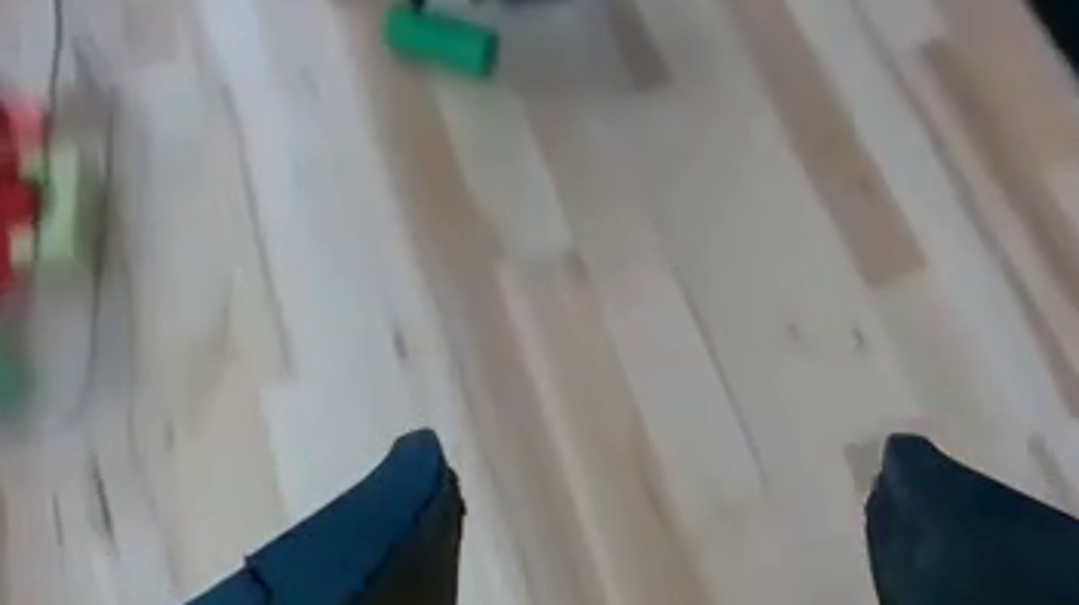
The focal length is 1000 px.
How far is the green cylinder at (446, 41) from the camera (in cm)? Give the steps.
True size ≈ 6.6 cm
Opposite edges: (384, 22), (496, 57)
Size in the image = √((496 − 384)² + (57 − 22)²) = 117 px
Distance = focal length × true size ÷ size in the image = 1000 × 6.6 ÷ 117 = 56.4 cm
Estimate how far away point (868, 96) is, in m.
0.575
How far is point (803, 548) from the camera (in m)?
0.467
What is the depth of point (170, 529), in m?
0.462
